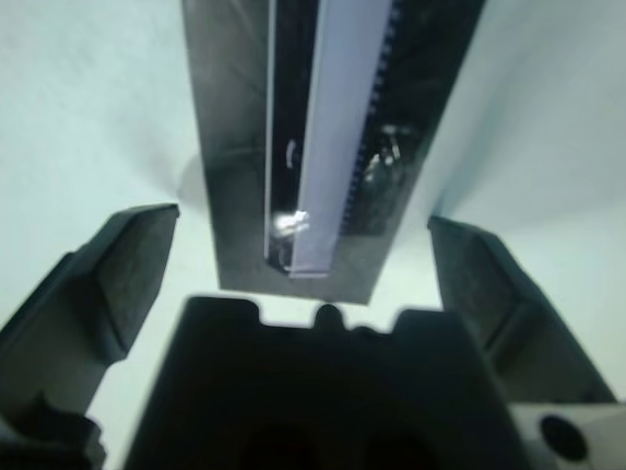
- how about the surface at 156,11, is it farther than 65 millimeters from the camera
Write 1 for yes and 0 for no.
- 1
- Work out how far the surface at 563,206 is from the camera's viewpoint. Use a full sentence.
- Along the camera's viewing axis, the surface at 563,206 is 115 millimeters out.
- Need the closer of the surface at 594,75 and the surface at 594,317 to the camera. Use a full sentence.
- Looking at the surface at 594,75 and the surface at 594,317, what sits nearer the lens is the surface at 594,75.
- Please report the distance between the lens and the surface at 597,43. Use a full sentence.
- The surface at 597,43 lies at roughly 82 millimeters from the camera.
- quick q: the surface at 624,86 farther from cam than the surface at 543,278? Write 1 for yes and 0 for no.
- 0
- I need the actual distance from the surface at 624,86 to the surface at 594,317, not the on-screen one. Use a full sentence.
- The direct distance between the surface at 624,86 and the surface at 594,317 works out to 118 millimeters.
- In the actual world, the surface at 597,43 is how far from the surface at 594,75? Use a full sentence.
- The actual distance between the surface at 597,43 and the surface at 594,75 is close to 9 millimeters.
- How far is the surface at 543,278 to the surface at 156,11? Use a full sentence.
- The surface at 156,11 lies at a distance from the surface at 543,278 of about 168 millimeters.
